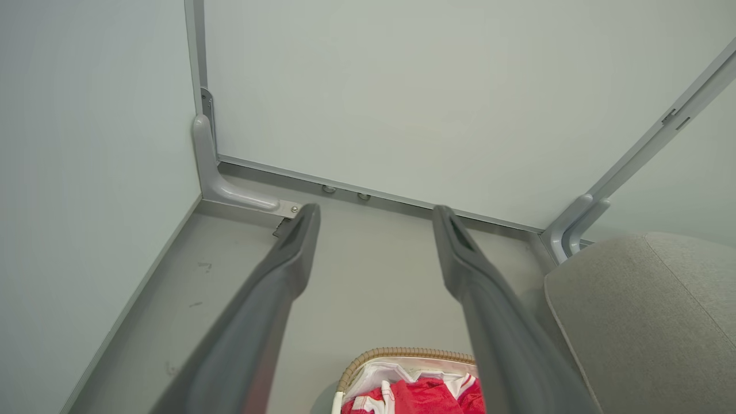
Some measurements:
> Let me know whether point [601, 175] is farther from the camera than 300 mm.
yes
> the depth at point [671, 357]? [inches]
14.5
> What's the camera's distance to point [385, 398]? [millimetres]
359
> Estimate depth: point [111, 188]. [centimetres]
30.7
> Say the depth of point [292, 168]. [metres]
0.686
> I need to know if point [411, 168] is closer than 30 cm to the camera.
no
